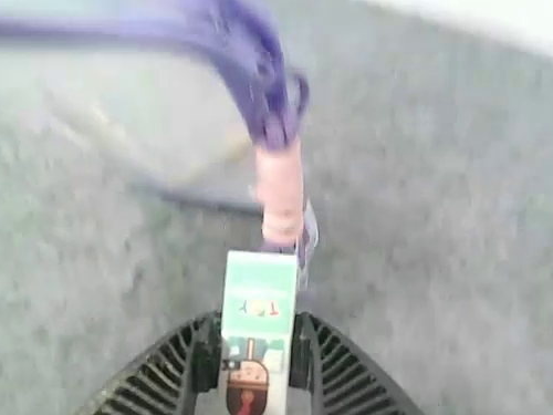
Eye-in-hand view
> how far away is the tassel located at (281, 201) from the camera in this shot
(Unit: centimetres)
13.4 cm
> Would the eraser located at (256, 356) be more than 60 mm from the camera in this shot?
yes
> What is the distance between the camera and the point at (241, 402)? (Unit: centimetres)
12.0 cm
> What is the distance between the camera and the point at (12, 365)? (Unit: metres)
0.266 m
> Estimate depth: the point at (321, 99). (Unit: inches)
15.3 in
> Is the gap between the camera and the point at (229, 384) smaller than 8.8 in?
yes
